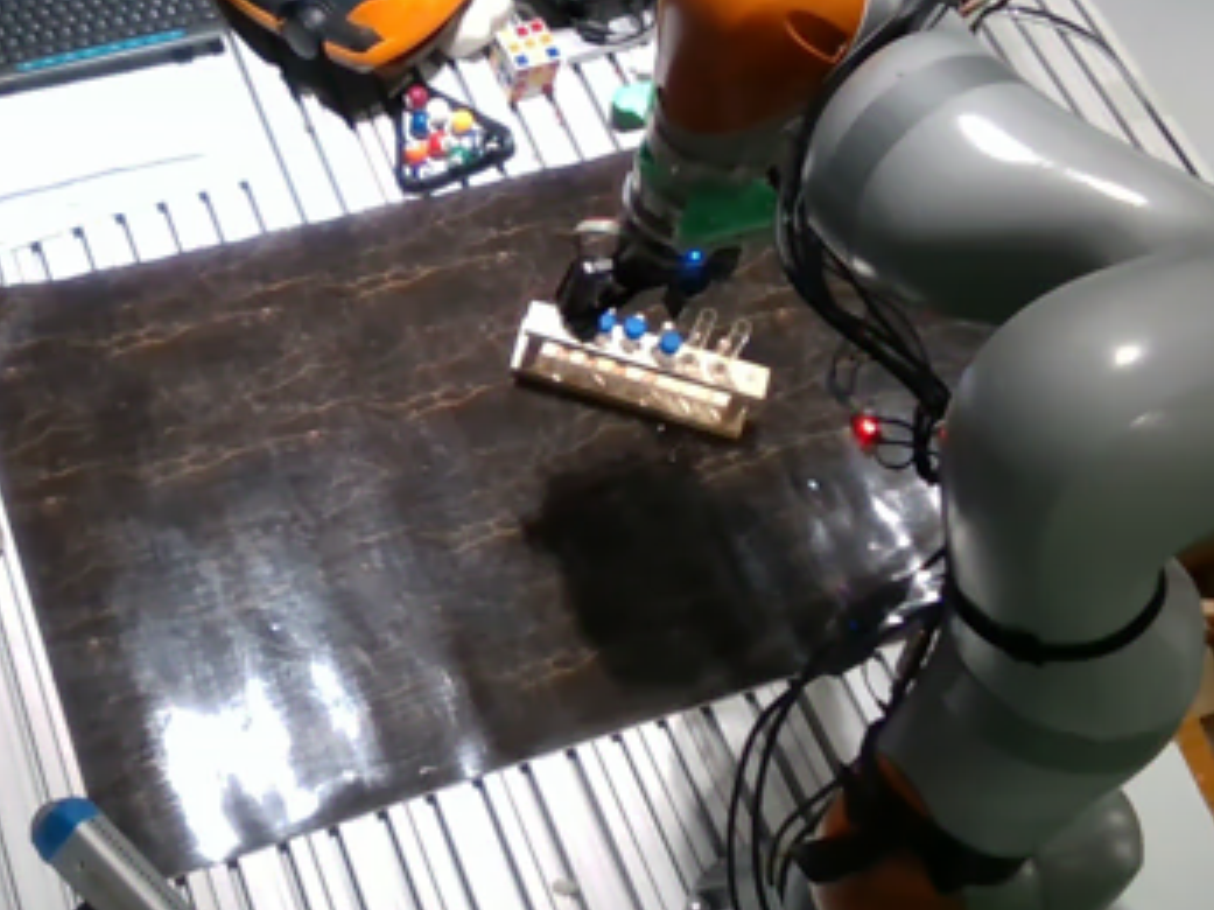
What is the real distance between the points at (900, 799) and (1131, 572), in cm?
23.8
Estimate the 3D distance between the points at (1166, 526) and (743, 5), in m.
0.41
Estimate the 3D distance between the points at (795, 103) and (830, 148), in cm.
14.2
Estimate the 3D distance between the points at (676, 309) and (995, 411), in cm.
62.6
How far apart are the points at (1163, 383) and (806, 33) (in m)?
0.36
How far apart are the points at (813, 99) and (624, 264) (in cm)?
25.0
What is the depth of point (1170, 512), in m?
0.71
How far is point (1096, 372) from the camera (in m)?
0.70
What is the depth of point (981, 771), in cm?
88.7
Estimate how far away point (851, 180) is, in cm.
86.6
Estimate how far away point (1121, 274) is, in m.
0.74
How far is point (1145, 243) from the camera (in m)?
0.78
